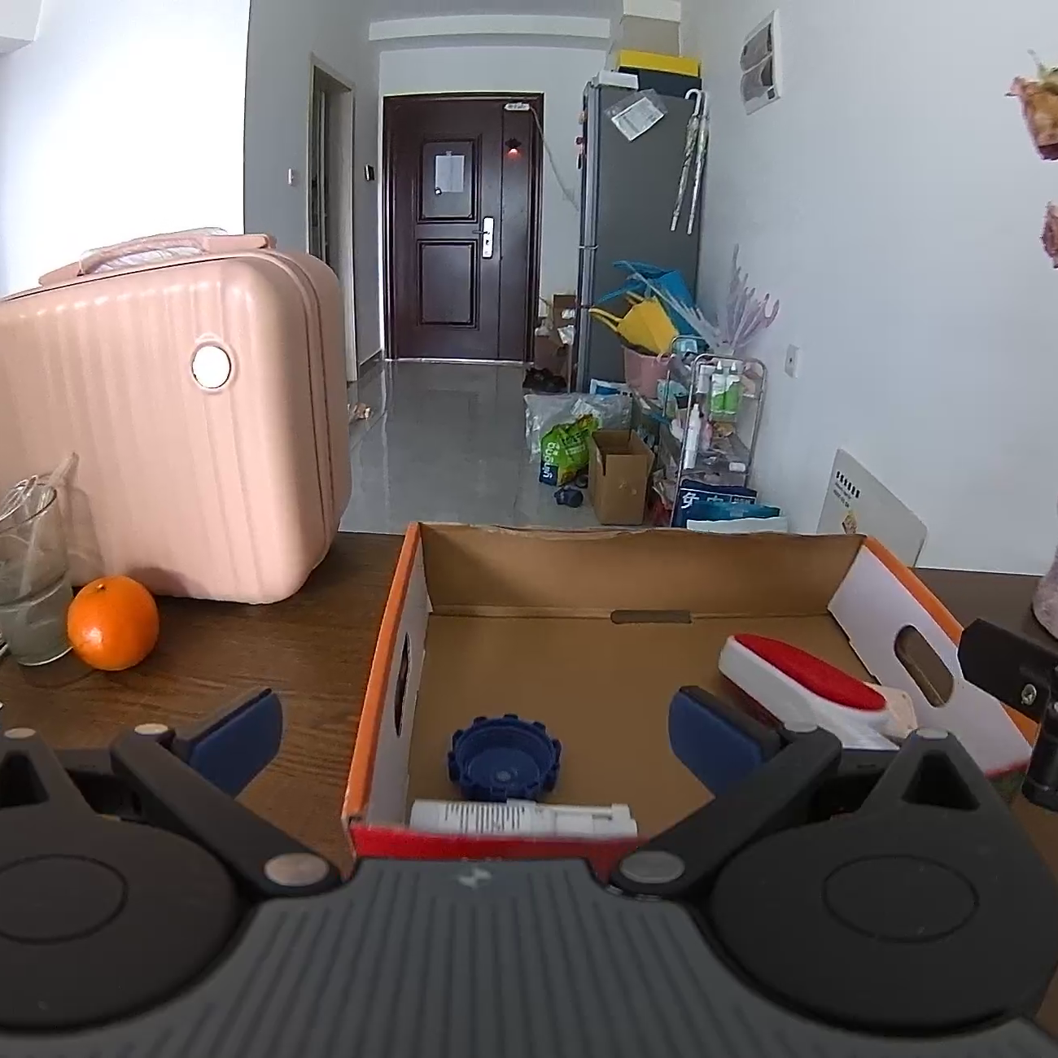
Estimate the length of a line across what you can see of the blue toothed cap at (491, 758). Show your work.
Actual size ≈ 5.4 cm
Edge pixels: (447, 758), (560, 758)
Size in the image = 560 − 447 = 113 px
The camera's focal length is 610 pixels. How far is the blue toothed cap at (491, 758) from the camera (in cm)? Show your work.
Depth = focal length × actual size ÷ size in the image = 610 × 5.4 ÷ 113 = 29.2 cm
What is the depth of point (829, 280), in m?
1.272
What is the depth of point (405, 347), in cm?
450.7
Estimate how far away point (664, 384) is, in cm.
212.7
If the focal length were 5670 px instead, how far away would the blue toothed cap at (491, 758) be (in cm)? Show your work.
Depth = focal length × actual size ÷ size in the image = 5670 × 5.4 ÷ 113 = 271.0 cm
